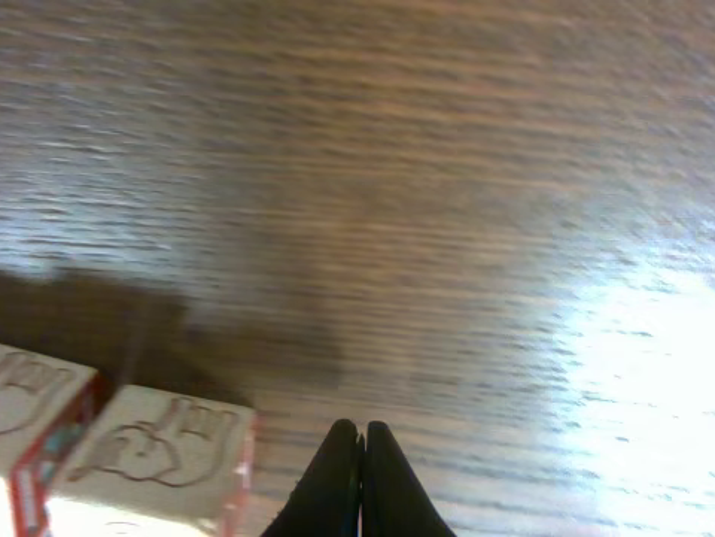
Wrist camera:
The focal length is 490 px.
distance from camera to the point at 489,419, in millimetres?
That's 108 millimetres.
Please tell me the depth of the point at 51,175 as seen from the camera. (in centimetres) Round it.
About 9 centimetres from the camera.
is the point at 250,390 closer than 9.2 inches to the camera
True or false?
true
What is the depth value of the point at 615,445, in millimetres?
Approximately 108 millimetres.
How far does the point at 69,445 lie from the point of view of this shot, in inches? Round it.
Close to 4 inches.
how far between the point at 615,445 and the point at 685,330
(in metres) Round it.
About 0.03 metres, straight-line.
